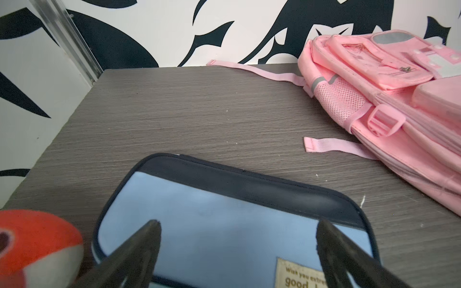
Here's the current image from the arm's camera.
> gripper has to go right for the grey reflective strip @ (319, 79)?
yep
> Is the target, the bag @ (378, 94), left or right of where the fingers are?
right
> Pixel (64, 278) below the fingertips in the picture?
yep
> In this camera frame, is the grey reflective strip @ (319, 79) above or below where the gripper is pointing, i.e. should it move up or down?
up
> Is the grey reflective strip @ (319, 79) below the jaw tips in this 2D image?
nope
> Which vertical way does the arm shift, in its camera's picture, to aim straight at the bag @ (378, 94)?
up
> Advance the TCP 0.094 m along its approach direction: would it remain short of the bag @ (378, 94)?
yep
